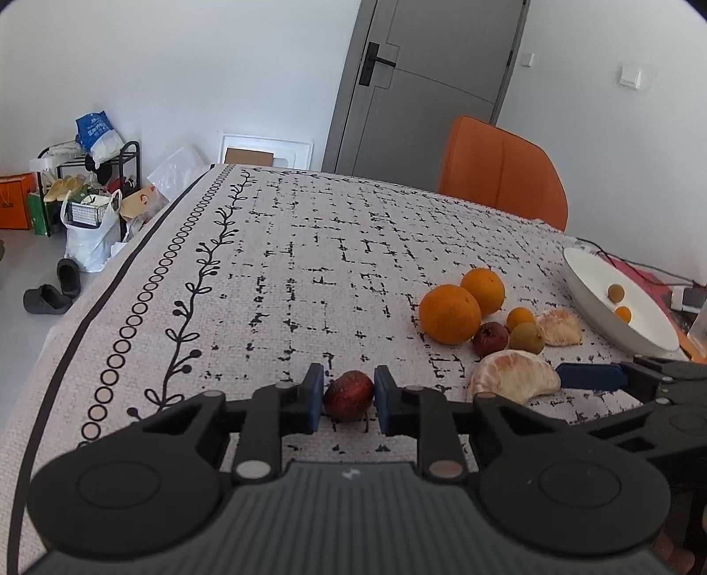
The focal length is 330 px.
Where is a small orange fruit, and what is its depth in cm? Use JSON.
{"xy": [450, 316], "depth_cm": 20.1}
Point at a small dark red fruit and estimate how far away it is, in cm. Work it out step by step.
Location: (349, 394)
Edge pixels: (331, 383), (367, 408)
Apparent size = √((367 − 331)² + (408 − 383)²) = 44 px
Physical size ≈ 2.0 cm
Distance = focal length × physical size ÷ apparent size = 330 × 2.0 ÷ 44 = 15.0 cm
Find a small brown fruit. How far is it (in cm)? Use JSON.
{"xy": [526, 338], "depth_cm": 21.5}
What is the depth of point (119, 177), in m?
1.321
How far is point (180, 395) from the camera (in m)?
0.140
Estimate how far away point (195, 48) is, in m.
1.125
